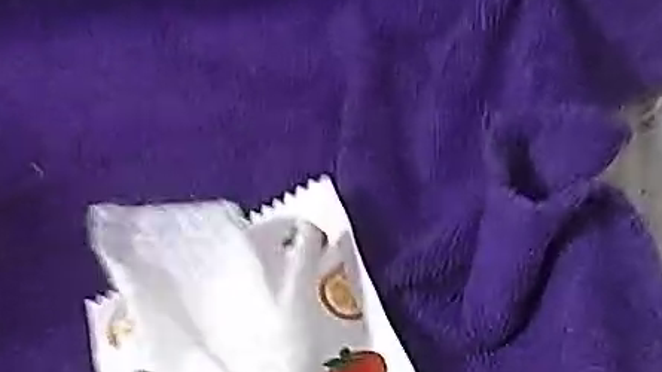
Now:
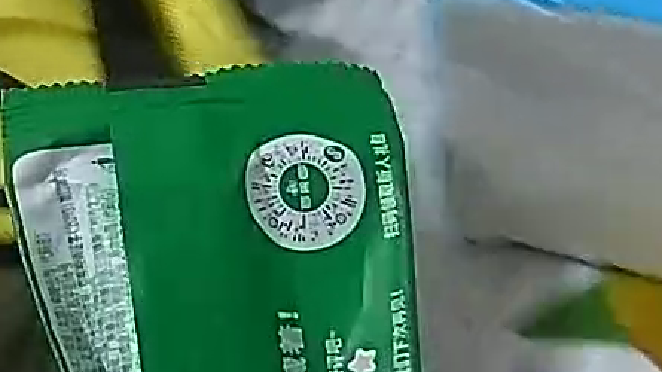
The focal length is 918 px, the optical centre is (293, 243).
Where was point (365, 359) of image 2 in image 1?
out of view
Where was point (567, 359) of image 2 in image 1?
out of view
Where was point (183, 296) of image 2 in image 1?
out of view
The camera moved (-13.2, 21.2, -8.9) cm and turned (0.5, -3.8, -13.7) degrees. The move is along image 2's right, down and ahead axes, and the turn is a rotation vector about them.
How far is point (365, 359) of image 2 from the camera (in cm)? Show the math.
In image 1: out of view, so can't triangulate
Depth ≈ 11.0 cm
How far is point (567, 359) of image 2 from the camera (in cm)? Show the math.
In image 1: out of view, so can't triangulate
Depth ≈ 14.3 cm
